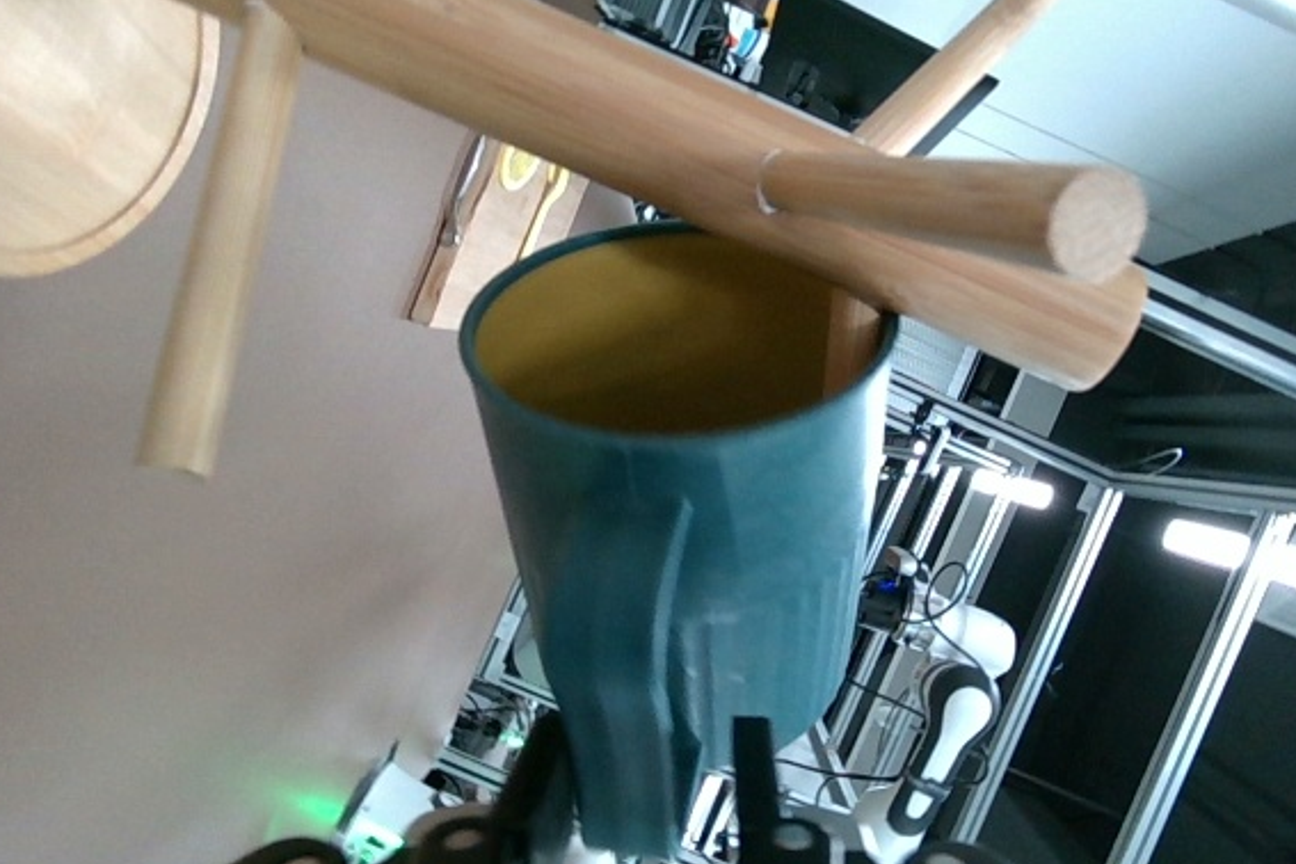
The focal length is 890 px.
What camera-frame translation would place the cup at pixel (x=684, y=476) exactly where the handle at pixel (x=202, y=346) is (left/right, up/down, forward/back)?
left: 7.0 centimetres, up: 1.9 centimetres, forward: 0.7 centimetres
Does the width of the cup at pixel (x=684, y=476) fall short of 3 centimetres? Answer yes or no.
no
